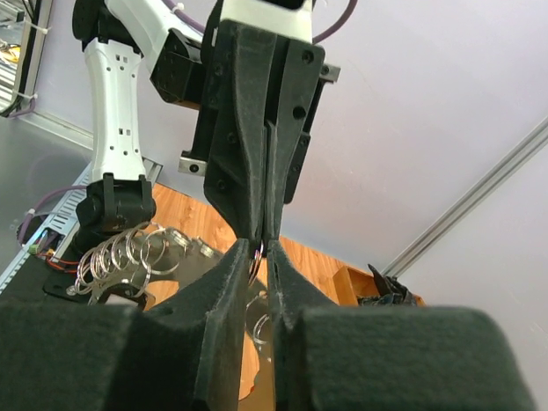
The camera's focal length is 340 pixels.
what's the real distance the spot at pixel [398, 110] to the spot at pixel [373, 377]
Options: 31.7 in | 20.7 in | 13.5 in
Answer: 31.7 in
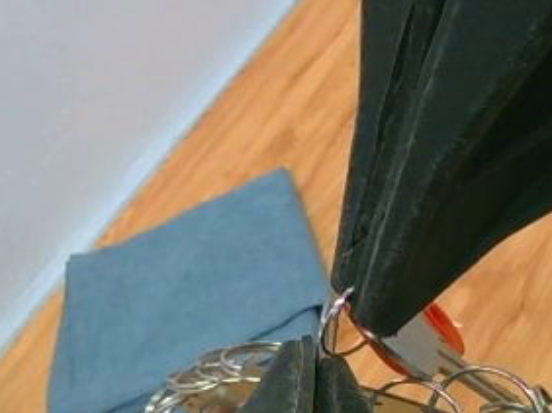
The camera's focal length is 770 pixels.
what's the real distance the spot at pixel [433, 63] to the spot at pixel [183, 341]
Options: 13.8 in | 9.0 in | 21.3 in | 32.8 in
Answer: 21.3 in
